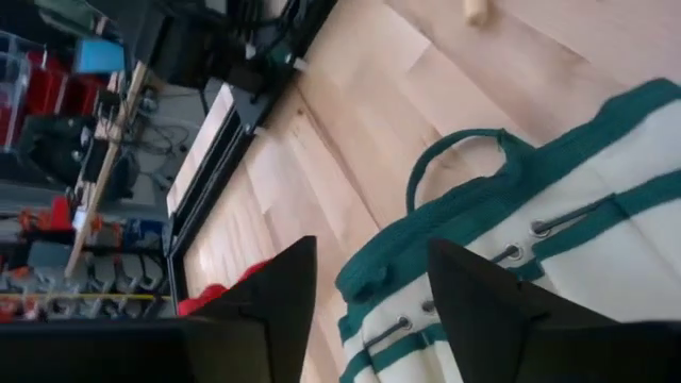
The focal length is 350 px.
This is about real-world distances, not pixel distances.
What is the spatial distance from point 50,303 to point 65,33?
2780 mm

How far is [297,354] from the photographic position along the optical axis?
82 mm

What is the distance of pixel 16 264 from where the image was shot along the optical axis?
214.9 centimetres

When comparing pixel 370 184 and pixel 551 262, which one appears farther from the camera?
pixel 370 184

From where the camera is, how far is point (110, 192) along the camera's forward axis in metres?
2.722

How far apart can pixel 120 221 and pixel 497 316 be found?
3402mm

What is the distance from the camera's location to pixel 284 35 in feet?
1.351

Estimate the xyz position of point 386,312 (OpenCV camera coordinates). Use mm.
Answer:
(28, 76, 221)

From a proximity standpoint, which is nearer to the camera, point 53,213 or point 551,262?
point 551,262

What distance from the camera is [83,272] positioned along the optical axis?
2439 mm

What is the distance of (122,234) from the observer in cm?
283.1

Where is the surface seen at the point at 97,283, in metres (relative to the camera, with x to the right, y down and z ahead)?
(-1.789, 0.648, 2.480)

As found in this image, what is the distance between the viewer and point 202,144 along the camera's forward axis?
25.21 inches

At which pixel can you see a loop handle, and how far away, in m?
(458,154), 0.256 m

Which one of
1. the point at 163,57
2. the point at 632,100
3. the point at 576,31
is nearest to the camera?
the point at 632,100

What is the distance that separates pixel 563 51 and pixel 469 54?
0.216 ft

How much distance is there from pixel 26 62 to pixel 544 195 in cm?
495.9

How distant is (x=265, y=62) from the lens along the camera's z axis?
43.5 centimetres
